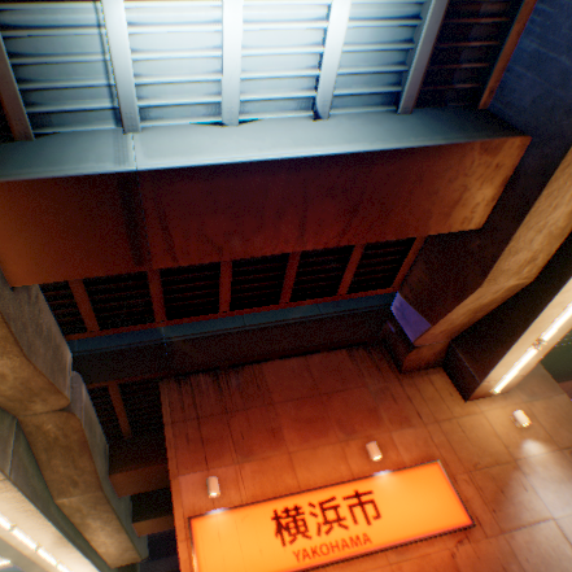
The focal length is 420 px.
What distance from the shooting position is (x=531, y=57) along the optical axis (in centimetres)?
817

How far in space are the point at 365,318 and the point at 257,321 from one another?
3878 millimetres

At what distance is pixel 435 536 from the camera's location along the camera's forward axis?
1026 centimetres

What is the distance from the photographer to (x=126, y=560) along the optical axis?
1798 cm

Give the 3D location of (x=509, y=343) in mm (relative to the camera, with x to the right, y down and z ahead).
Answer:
(5588, 1495, 11322)

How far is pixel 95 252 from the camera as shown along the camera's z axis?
7061mm

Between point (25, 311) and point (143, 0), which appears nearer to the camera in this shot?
point (143, 0)

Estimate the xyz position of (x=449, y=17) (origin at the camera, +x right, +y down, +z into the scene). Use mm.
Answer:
(2826, -4741, 7993)

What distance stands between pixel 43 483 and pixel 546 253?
14.0 meters

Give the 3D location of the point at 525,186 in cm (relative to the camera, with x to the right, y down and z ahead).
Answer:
(446, -186, 857)

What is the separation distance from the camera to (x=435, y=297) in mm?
11495

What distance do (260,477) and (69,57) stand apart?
9.99 m

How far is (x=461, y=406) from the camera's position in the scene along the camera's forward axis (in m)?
13.1

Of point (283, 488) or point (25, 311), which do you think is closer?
point (25, 311)

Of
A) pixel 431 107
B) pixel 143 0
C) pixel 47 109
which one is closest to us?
pixel 143 0

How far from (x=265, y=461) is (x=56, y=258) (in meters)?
7.45

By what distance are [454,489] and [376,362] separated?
415cm

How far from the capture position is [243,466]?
424 inches

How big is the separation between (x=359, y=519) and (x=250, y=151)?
8820mm

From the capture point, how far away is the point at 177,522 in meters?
9.57

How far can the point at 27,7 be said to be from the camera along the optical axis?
18.5 ft

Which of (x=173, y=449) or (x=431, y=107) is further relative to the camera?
(x=173, y=449)

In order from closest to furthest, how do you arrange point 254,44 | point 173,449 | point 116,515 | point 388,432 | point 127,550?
1. point 254,44
2. point 173,449
3. point 388,432
4. point 116,515
5. point 127,550
